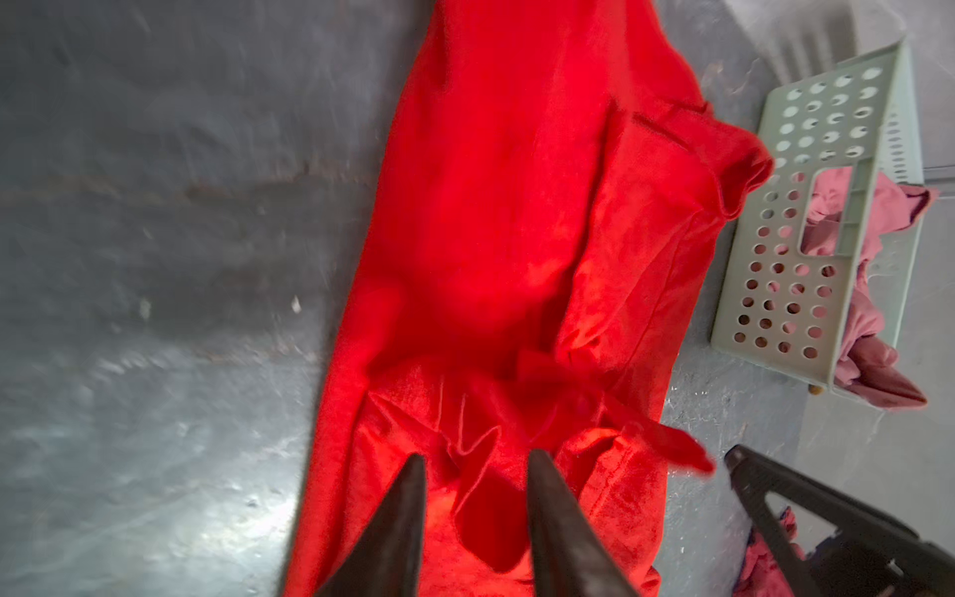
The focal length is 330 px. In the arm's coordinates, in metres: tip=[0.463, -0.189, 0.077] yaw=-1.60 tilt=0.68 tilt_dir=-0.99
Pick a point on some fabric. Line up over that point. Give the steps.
Fabric: at (565, 181)
Spot straight below the gripper: (417, 421)
Offset right in the image ≈ 0.080 m
Offset up in the image ≈ 0.091 m
Image right, in the arm's axes = (cos(yaw), sin(yaw)) = (cos(-1.60), sin(-1.60)) = (-0.029, -1.000)
Image up, in the arm's axes = (-sin(yaw), cos(yaw)) = (1.000, -0.029)
Move = offset right × image right + offset up × image up = 0.080 × (-0.029, -1.000) + 0.091 × (1.000, -0.029) = (0.089, -0.083) m
New position = tip + move = (0.463, -0.189) + (0.089, -0.083) = (0.552, -0.272) m
Distance to move = √(0.089² + (-0.083)²) = 0.122 m
Lined up before moving (within 0.02 m)? 0.122 ≥ 0.02, so no
